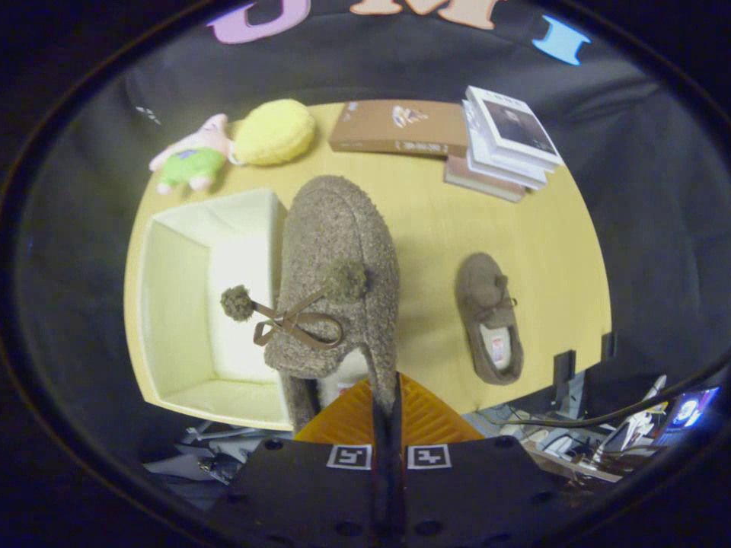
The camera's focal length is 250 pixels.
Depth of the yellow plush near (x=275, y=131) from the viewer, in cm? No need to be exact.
37 cm.
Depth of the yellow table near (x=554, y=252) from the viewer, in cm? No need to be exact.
41 cm.
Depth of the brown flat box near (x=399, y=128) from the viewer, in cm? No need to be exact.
40 cm.
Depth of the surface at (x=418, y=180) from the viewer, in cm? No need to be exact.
44 cm.
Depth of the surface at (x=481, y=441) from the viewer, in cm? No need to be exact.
6 cm.
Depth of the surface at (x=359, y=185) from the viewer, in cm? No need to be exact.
44 cm.
